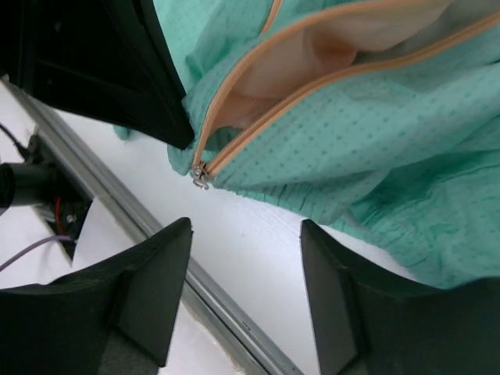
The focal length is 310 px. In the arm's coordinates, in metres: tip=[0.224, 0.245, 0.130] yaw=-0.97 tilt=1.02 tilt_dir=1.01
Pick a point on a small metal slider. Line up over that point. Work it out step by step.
Small metal slider: pixel (201, 176)
Where the gripper would land: (330, 211)
Error right in the picture ≈ -0.035 m
Error up in the picture ≈ 0.025 m
Picture right, in the arm's axes = (cos(yaw), sin(yaw)) = (cos(-0.97), sin(-0.97)) = (0.565, -0.825)
Picture up, in the arm's axes = (-sin(yaw), cos(yaw)) = (0.825, 0.565)
Move = error right × picture right + error up × picture up = -0.035 × (0.565, -0.825) + 0.025 × (0.825, 0.565) = (0.001, 0.043) m
Target = tip + move = (0.224, 0.245) + (0.001, 0.043) = (0.225, 0.288) m
Distance to move = √(0.001² + 0.043²) = 0.043 m
Already lined up (within 0.02 m)? 0.043 ≥ 0.02, so no
